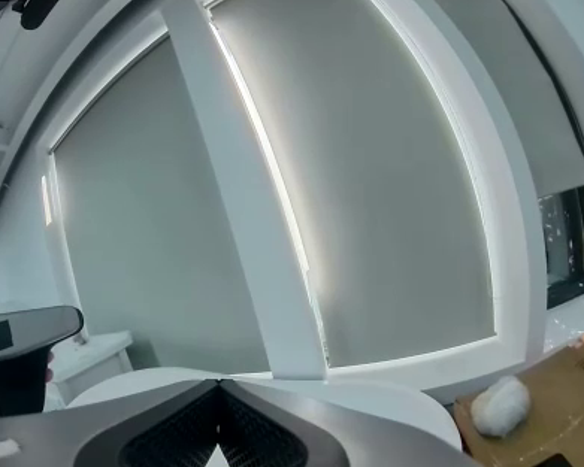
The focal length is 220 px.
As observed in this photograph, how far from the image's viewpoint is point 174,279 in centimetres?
105.9

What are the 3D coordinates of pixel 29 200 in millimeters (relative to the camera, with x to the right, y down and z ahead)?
(-2273, -430, 1161)

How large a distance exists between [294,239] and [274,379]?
57.2 cm

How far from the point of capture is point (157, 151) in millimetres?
1072

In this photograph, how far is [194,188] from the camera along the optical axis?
1037 mm

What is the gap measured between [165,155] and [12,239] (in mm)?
2357

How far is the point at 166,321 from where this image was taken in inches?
42.17

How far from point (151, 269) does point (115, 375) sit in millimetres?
650

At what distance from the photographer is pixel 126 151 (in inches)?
43.67

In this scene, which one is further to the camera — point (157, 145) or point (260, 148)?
point (157, 145)

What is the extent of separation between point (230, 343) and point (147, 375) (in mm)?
450

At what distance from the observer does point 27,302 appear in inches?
47.83

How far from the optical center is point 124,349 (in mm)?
918

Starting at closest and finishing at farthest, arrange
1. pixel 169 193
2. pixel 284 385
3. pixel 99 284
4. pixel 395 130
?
1. pixel 284 385
2. pixel 395 130
3. pixel 169 193
4. pixel 99 284

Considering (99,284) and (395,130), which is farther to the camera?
(99,284)

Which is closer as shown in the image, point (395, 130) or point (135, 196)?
point (395, 130)

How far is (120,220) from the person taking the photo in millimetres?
1120

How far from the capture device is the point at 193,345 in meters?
1.043

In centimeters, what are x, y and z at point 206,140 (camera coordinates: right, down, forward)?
(-33.3, -39.9, 88.3)

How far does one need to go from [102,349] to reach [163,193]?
915 mm

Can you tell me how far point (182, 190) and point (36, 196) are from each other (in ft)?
5.103

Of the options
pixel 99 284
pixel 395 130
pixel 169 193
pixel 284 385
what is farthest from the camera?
pixel 99 284

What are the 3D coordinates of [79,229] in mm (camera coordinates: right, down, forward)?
(-1529, -96, 1197)
